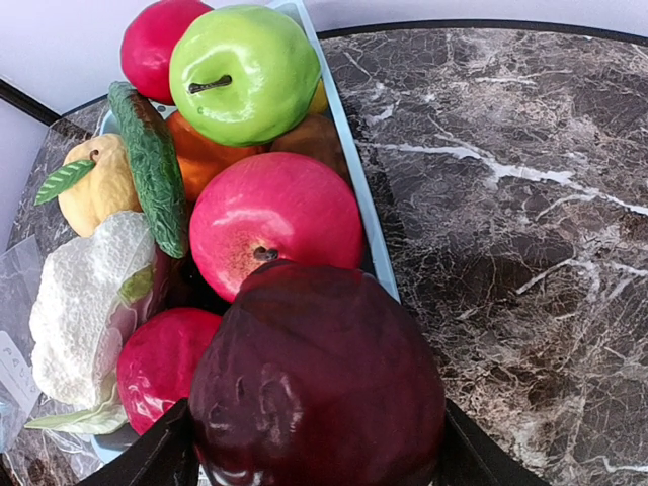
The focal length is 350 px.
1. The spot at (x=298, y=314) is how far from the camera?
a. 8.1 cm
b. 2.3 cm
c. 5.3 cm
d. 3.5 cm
a.
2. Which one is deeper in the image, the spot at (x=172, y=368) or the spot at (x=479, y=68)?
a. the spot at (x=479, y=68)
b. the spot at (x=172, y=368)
a.
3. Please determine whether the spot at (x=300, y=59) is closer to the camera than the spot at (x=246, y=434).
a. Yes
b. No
b.
